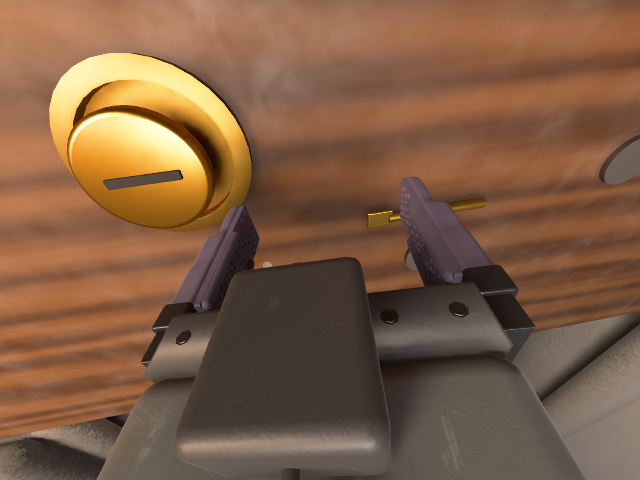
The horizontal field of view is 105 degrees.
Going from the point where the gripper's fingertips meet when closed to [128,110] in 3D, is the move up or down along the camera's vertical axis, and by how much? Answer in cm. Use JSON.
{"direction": "up", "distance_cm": 4.8}

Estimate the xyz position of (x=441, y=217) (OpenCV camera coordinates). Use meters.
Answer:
(0.053, -0.010, 0.108)

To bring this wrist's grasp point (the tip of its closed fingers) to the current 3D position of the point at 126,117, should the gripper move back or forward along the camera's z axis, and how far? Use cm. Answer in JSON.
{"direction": "back", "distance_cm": 3.0}

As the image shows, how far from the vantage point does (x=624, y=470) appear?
1.250 metres

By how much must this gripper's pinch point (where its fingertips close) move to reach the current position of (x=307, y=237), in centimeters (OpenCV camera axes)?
(-1.5, 1.6, 8.3)

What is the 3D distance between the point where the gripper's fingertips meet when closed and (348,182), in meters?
0.065

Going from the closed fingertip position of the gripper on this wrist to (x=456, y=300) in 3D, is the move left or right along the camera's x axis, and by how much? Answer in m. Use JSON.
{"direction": "right", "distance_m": 0.034}

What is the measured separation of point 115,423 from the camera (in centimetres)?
140.4

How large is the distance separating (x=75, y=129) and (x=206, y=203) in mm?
71

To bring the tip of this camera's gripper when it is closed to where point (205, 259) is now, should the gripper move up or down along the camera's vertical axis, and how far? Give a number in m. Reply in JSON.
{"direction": "down", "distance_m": 0.028}

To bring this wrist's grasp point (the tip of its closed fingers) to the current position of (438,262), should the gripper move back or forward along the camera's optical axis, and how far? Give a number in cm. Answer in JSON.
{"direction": "back", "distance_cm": 6.5}

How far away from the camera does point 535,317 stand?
414 mm

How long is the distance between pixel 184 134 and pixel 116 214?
0.072m

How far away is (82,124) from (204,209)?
71 mm

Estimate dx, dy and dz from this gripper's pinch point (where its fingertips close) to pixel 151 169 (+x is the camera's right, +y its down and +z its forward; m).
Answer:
(-0.101, -0.023, -0.013)

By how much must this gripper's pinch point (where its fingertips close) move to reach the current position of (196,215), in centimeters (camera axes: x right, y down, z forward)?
(-8.6, 0.2, 1.0)

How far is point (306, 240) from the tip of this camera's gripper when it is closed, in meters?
0.088

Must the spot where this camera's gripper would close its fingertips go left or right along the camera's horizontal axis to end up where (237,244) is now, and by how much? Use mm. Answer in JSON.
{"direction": "left", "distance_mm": 48}

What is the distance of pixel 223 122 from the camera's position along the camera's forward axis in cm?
16.1

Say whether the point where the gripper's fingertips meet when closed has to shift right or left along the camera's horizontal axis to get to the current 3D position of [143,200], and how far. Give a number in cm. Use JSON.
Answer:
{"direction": "left", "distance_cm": 11.4}
